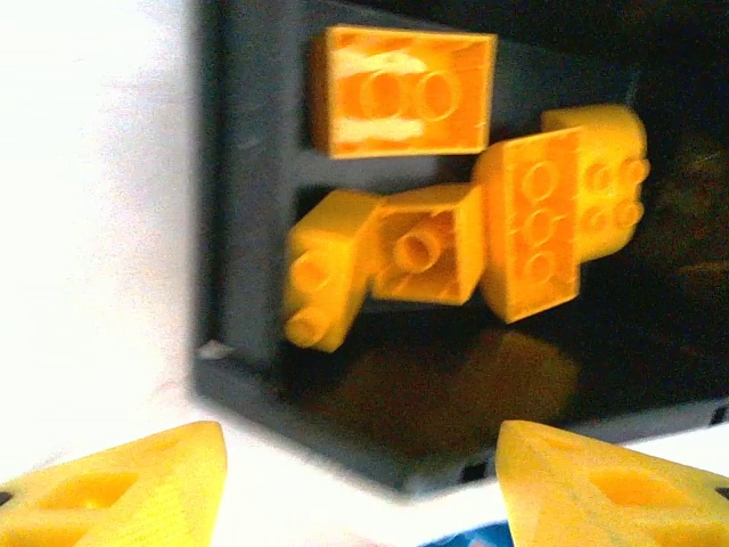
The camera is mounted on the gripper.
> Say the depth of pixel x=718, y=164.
153 mm
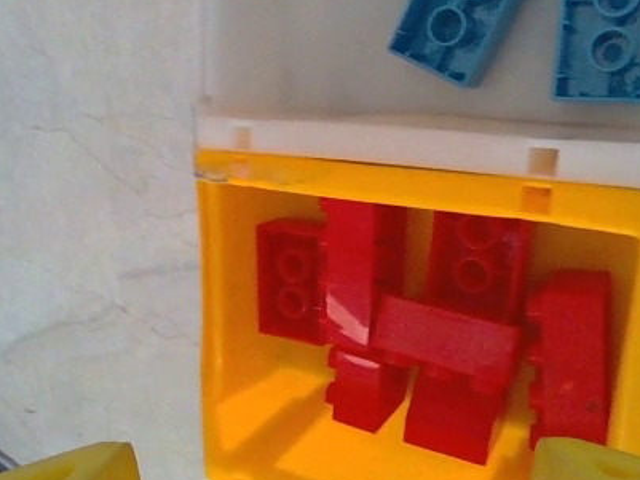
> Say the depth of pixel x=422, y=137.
165 mm
